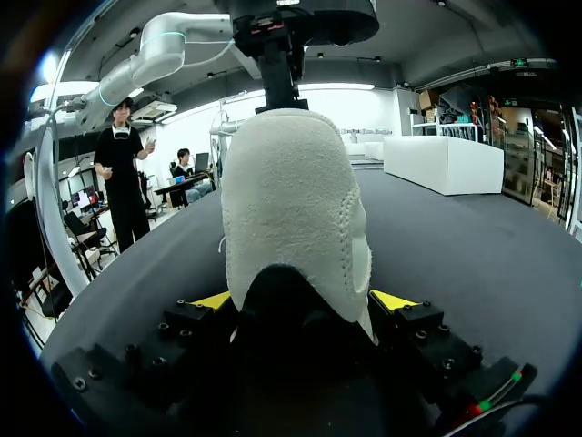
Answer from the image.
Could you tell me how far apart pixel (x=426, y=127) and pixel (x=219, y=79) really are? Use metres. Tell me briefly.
approx 5.28 m
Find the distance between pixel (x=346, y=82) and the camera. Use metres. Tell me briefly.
It's roughly 3.64 m from the lens.
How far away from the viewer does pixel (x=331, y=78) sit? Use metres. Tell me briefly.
Pixel (x=331, y=78) sits about 3.61 m away.
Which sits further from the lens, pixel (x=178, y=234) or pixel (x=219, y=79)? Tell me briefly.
Pixel (x=219, y=79), it's more distant.
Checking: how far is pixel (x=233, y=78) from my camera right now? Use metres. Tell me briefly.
About 3.57 m from the camera.
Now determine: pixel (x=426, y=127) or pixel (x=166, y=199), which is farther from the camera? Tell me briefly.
Pixel (x=166, y=199) is the farther one.
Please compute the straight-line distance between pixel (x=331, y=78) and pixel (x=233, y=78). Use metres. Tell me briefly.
About 2.47 m apart.
